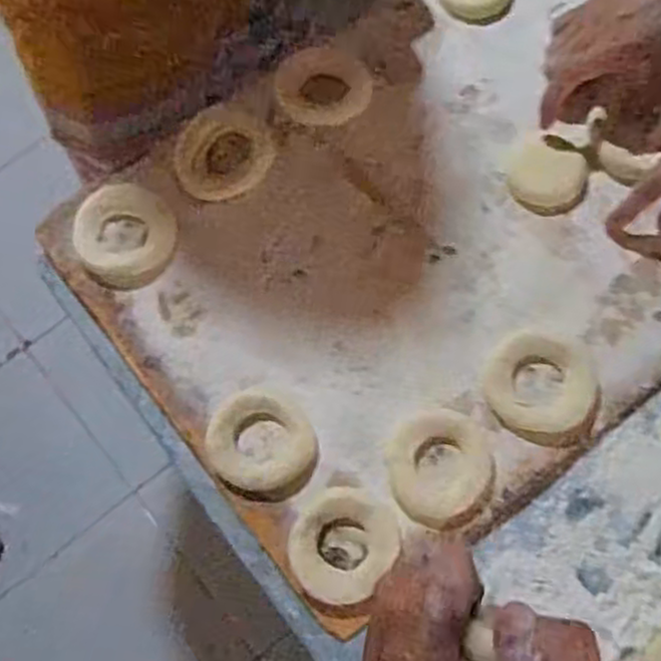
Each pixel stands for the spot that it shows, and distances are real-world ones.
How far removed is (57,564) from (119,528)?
138mm

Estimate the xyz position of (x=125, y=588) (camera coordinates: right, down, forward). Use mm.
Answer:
(-401, 509, 1495)

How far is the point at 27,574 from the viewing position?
149.6 centimetres

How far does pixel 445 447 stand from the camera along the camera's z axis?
21.90 inches

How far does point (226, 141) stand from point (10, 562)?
45.93 inches

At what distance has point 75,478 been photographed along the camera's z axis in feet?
4.999

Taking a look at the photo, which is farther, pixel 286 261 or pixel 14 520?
pixel 14 520

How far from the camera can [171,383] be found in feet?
1.979

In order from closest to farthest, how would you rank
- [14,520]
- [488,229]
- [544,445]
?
[544,445]
[488,229]
[14,520]

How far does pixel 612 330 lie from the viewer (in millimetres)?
573

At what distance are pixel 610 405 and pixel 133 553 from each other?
1181mm

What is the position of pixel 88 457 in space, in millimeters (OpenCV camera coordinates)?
(-476, 255, 1531)

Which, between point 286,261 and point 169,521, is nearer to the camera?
point 286,261

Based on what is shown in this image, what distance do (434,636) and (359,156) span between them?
405mm

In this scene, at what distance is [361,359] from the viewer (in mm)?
587

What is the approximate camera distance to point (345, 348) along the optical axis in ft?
1.942

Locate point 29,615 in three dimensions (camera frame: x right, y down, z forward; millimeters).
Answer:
(-585, 558, 1489)

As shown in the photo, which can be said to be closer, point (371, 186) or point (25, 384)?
point (371, 186)

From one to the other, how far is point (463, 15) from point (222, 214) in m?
0.278

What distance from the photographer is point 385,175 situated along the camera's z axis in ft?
2.112

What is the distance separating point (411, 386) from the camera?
0.574m

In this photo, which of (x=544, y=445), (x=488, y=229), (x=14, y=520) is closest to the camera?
(x=544, y=445)

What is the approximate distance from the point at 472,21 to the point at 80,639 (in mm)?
1330
